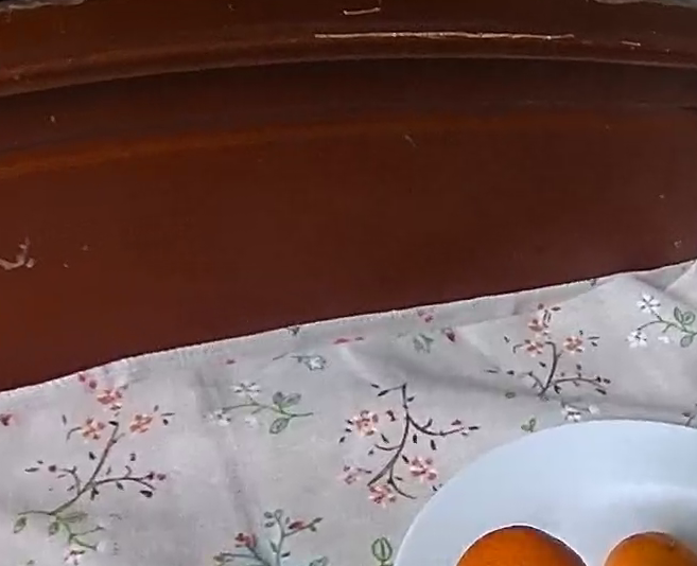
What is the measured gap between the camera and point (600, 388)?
0.346m

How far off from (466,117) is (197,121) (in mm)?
108

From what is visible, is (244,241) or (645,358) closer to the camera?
(244,241)

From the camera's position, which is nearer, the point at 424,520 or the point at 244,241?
the point at 424,520

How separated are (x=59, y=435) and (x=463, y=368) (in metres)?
0.177

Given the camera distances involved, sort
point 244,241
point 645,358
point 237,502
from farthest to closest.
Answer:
point 645,358 → point 244,241 → point 237,502

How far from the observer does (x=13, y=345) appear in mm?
307

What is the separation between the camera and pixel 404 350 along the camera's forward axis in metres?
0.349

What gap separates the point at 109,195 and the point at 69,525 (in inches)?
4.70

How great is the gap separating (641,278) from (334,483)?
0.668 ft

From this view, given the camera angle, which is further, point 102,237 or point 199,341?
point 199,341

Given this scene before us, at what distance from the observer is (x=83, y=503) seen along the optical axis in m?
0.279

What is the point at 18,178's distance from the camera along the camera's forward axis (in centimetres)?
27.1

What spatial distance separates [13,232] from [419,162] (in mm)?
163

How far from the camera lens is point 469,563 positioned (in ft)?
0.484

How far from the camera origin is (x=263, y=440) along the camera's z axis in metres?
0.302

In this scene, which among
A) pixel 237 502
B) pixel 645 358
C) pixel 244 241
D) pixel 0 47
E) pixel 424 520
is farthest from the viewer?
pixel 645 358

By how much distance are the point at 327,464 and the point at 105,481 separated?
87 mm

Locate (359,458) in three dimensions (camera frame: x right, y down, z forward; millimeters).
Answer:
(3, 67, 302)

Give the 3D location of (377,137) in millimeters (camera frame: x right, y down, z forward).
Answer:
(10, -57, 310)

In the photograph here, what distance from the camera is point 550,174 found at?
34.6cm

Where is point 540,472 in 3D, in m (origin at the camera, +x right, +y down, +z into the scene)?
(0.072, 0.071, 0.287)

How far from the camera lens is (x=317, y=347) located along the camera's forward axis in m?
0.341
